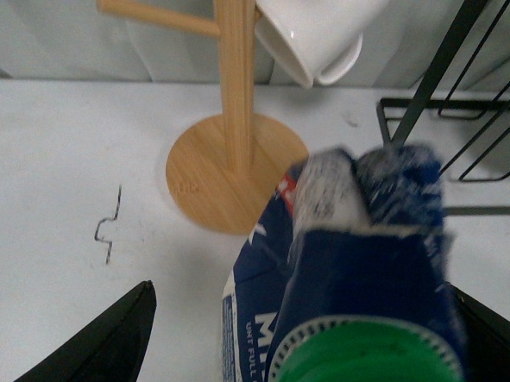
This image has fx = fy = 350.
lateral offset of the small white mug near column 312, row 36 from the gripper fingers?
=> right 2.0cm
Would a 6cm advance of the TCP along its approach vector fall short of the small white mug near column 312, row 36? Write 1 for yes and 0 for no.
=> 1
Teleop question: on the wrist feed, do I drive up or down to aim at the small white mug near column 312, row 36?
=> up
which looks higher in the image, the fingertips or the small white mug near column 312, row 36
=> the small white mug near column 312, row 36
